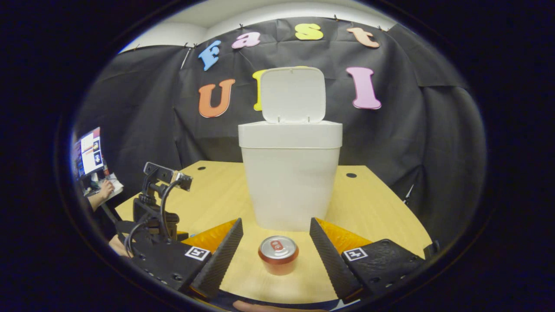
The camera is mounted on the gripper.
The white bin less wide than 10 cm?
no
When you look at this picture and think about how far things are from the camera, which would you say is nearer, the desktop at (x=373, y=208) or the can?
can
